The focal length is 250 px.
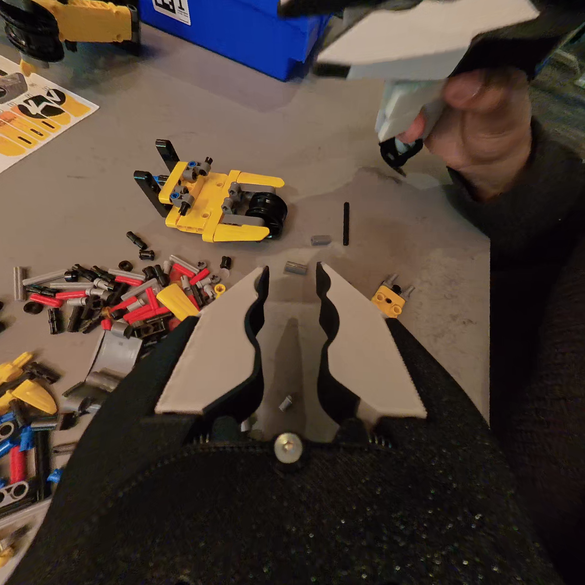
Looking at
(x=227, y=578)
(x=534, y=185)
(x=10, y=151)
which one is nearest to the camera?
(x=227, y=578)

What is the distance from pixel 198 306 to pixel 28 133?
20.0cm

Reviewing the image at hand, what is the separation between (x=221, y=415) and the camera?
0.211ft

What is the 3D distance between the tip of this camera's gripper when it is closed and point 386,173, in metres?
0.19

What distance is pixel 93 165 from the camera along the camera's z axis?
19.6 cm

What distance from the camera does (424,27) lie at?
0.328 feet

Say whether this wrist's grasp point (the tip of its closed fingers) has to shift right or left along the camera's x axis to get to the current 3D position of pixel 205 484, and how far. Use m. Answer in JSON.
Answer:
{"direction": "left", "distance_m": 0.017}

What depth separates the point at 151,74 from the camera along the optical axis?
24.8 centimetres

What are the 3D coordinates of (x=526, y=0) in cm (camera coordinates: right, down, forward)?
(10.5, -13.0, 10.9)

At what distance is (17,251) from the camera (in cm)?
16.1

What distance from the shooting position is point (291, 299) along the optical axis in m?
0.19

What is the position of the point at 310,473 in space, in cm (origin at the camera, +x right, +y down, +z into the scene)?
(0.4, 3.6, 4.8)

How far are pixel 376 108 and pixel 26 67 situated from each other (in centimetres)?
33.6

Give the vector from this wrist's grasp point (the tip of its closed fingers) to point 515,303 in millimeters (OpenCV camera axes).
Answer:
(194, 24, 61)

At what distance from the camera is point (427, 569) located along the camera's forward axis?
0.04 m

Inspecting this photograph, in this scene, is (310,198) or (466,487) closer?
(466,487)

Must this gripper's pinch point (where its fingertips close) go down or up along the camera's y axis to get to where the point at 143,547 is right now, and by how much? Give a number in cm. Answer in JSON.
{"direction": "down", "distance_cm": 5.6}

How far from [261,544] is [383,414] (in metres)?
0.04

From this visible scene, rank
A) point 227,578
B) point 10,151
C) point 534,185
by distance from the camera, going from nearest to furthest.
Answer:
point 227,578 → point 10,151 → point 534,185

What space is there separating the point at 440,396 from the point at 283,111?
1.006 feet

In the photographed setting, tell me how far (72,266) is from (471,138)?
290mm

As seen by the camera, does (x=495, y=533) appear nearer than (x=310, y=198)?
Yes

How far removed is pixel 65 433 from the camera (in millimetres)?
131

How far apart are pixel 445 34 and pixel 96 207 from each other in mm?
229

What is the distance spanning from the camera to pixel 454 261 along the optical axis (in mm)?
234

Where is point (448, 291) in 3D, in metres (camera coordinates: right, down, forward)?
(0.139, -0.001, 0.220)

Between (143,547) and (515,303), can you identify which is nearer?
(143,547)
